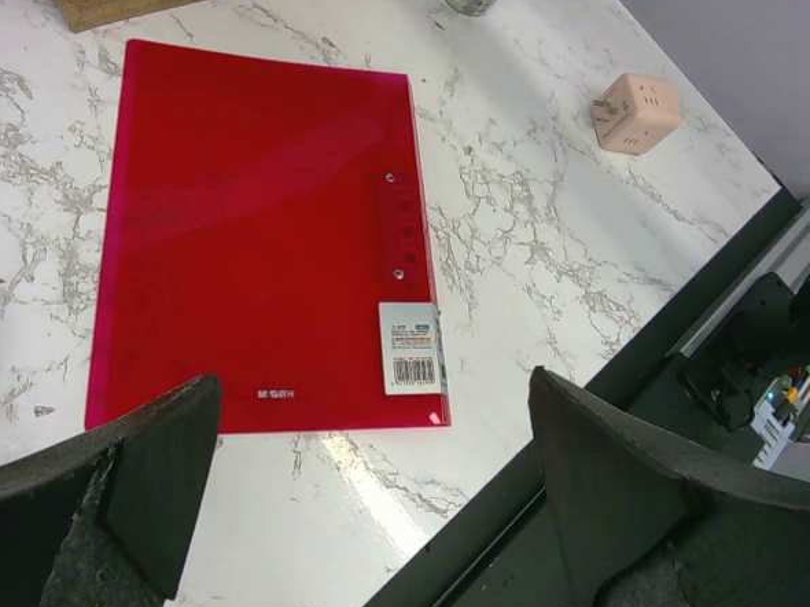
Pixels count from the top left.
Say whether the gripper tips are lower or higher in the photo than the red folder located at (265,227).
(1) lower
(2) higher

(1)

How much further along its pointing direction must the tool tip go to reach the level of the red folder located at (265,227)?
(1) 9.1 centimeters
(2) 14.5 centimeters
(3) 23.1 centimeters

(3)

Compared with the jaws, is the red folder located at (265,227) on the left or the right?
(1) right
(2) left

(2)

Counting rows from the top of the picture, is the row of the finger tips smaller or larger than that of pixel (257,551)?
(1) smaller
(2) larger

(1)

